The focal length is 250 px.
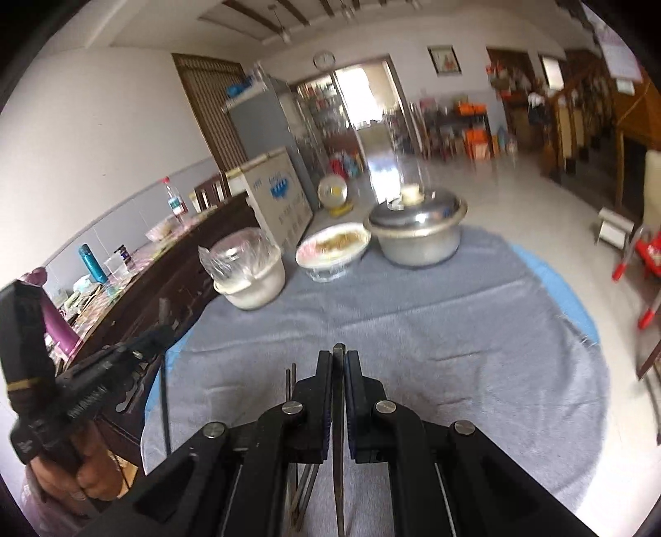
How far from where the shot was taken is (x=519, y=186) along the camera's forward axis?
6.488 feet

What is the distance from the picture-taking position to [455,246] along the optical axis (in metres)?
0.463

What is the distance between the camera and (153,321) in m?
0.504

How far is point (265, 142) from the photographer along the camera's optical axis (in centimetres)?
249.0

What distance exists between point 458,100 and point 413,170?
69.61 inches

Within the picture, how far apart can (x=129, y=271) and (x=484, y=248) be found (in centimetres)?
100.2

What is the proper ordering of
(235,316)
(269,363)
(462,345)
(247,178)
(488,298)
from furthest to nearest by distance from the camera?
(247,178), (235,316), (269,363), (488,298), (462,345)

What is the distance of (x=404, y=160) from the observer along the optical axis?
4.002 m

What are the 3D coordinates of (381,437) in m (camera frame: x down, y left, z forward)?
(0.047, -0.015, 0.072)

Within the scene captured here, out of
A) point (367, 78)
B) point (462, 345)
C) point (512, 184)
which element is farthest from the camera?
point (367, 78)

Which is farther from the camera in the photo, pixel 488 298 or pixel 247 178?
pixel 247 178

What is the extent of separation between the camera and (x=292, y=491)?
22.8 centimetres

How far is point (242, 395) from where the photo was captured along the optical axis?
0.376 metres

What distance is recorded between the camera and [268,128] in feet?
7.809

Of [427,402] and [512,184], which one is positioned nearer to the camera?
[427,402]

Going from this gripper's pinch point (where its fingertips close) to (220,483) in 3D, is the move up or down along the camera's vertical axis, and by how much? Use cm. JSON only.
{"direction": "down", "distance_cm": 2.0}

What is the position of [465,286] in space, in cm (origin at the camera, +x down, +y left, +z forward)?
(-0.9, -22.9, 40.3)

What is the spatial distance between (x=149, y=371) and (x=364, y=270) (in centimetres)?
56.9

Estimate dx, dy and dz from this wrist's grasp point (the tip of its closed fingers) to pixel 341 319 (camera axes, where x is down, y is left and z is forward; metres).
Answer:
(0.012, -0.011, 0.318)

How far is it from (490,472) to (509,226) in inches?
78.59

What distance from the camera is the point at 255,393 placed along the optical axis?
37.3cm

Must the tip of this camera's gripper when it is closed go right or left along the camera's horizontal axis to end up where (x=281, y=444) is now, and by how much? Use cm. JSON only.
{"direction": "left", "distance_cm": 1.7}

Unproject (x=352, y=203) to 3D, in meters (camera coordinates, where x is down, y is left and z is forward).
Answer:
(-1.001, -0.202, 2.777)

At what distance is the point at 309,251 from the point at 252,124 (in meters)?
2.652

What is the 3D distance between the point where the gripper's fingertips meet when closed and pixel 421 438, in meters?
0.069

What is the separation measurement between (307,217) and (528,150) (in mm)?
3898

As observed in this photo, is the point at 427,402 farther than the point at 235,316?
No
